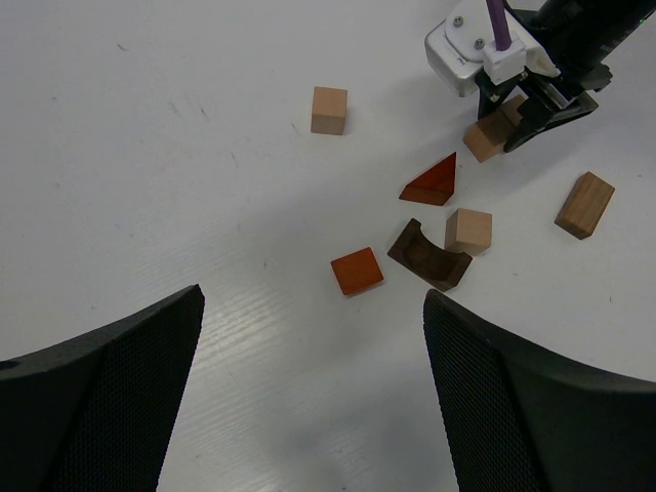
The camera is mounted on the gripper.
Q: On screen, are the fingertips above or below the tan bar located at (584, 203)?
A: below
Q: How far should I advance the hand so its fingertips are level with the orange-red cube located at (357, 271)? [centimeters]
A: 11.4 centimeters
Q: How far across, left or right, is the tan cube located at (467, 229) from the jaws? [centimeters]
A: right by 12.2 centimeters
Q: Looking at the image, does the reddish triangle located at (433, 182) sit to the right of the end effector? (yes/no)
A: yes
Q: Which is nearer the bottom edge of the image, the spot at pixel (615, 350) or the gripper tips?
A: the spot at pixel (615, 350)
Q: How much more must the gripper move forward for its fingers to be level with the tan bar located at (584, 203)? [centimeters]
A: 18.7 centimeters
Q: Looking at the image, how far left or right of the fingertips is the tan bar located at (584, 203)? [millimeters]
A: right by 241 millimeters
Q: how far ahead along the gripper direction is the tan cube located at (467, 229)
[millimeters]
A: 145 millimeters
